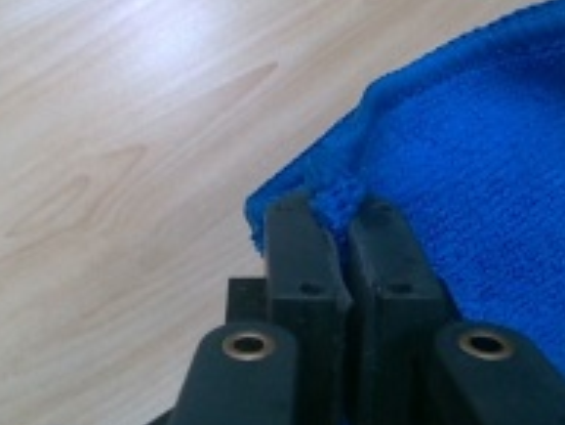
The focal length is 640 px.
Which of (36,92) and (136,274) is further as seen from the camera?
(36,92)

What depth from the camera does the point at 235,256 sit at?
0.220 meters

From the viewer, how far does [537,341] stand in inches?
4.76

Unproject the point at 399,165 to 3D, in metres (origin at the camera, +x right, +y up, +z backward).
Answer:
(0.021, 0.009, -0.116)

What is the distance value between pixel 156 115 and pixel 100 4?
3.30 inches

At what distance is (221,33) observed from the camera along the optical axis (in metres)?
0.293

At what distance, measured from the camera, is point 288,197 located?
0.107 meters

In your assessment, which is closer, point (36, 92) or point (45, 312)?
point (45, 312)

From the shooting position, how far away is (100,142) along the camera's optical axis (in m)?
0.250

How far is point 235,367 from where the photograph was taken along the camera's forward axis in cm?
6.6

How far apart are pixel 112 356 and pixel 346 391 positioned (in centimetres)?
13.0

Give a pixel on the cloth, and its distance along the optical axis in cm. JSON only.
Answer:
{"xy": [519, 177], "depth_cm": 12.7}

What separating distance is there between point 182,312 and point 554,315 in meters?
0.120

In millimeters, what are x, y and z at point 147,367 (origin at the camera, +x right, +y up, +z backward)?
(-42, -48, -195)

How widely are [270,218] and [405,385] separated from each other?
0.109ft

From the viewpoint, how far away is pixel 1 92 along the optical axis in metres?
0.267

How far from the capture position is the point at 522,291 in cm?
11.9

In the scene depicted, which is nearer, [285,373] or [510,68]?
[285,373]
